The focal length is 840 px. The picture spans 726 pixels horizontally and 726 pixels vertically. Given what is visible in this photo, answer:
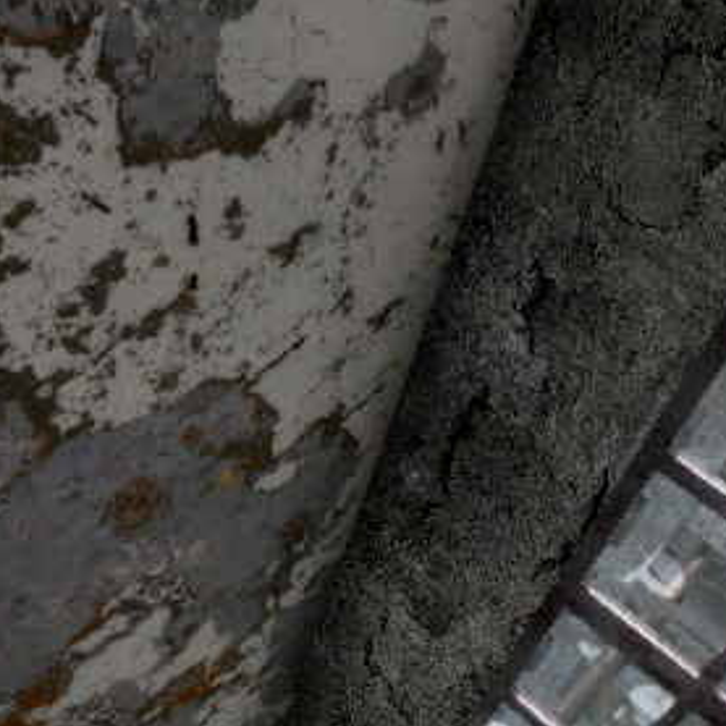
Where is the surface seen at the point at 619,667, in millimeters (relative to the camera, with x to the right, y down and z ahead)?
(6152, 7259, 18635)

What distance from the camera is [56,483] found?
4267mm

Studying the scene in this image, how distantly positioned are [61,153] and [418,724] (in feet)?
20.0

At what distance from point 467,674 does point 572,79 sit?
4.62 meters

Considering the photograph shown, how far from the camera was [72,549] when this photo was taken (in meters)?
4.62

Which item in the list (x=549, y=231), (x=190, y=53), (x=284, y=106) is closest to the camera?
(x=190, y=53)

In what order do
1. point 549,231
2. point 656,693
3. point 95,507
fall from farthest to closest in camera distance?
point 656,693 > point 549,231 > point 95,507

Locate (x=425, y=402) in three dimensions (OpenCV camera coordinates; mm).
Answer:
(490, 339, 6429)

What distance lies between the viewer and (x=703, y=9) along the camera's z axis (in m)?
4.54

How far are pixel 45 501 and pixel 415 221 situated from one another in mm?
2701

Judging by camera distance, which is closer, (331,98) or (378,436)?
(331,98)

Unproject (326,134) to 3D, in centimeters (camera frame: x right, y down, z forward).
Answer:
(-16, -104, 440)

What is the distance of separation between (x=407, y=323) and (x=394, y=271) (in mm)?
600

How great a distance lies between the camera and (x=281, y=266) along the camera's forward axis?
4676mm

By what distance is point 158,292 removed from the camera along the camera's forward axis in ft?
13.5

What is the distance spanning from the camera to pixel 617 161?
501cm

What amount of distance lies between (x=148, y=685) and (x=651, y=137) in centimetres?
504

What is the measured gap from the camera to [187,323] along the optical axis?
437 centimetres

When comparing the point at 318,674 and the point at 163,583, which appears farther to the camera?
the point at 318,674

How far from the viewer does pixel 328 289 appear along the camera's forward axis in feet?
16.8

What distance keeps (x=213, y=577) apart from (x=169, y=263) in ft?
9.07

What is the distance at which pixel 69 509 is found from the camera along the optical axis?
4440 mm

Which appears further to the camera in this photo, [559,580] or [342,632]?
[342,632]
